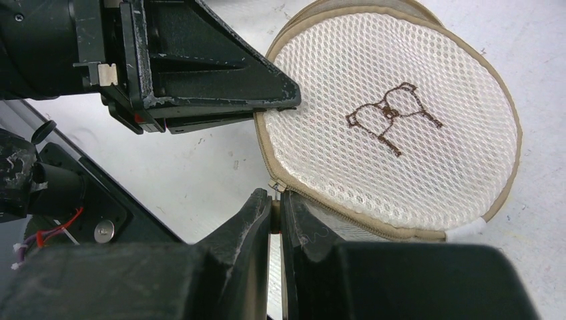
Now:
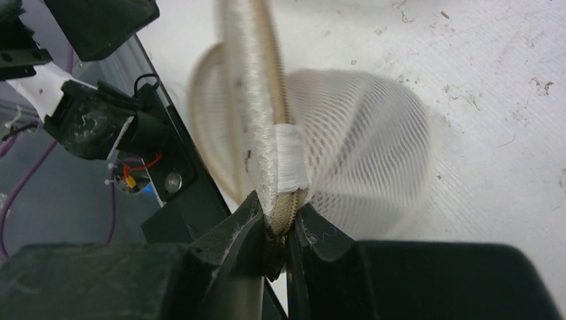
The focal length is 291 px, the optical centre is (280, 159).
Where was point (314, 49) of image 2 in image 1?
hidden
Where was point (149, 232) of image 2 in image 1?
hidden
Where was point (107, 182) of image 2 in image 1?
[15, 266]
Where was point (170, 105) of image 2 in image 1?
[82, 156]
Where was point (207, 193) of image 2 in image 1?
[147, 228]
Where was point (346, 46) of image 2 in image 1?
hidden
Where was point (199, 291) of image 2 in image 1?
on the gripper
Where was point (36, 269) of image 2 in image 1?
on the gripper
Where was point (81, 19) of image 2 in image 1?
moved
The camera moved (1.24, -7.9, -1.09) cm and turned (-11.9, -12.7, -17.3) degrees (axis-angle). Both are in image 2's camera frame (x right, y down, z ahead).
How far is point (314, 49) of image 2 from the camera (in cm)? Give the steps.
In image 1: hidden, so can't triangulate
Estimated depth ≈ 37.9 cm
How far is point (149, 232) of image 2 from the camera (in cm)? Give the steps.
In image 1: hidden, so can't triangulate
Estimated depth ≈ 42.4 cm
